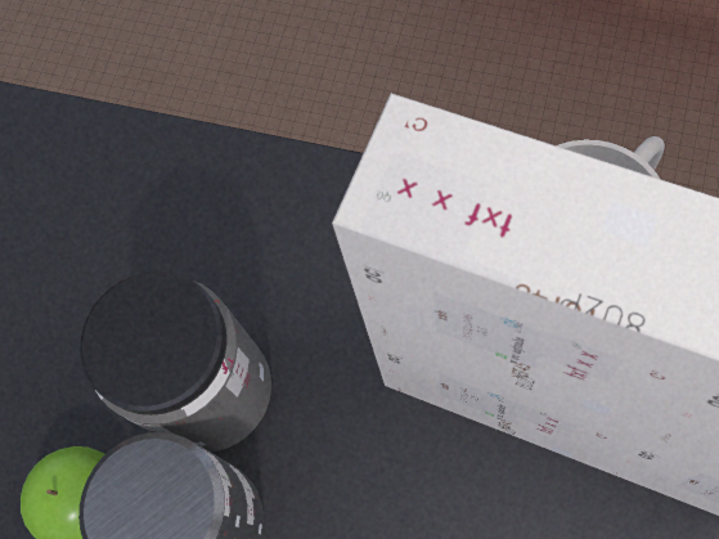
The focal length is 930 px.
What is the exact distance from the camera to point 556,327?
0.336 m

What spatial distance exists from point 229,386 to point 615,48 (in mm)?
1281

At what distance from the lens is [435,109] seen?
338 millimetres

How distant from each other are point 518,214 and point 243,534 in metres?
0.277

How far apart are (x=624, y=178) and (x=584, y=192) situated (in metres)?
0.015

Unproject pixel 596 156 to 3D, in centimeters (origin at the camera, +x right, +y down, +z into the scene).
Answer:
(13.1, -6.3, 51.3)

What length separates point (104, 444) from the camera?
588mm

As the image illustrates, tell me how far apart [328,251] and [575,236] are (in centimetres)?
31.4

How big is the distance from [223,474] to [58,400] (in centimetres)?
17.4

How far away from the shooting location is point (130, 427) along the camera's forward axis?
59.0 cm

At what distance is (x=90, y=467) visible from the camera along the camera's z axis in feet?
1.756

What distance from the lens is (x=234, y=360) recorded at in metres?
0.488

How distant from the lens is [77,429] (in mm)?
593

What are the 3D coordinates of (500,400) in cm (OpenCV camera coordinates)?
(7.4, 6.9, 48.7)

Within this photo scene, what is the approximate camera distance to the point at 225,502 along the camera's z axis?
46.6 cm

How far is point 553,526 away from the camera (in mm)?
546

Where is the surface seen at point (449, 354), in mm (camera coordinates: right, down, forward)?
(42, 40, 438)
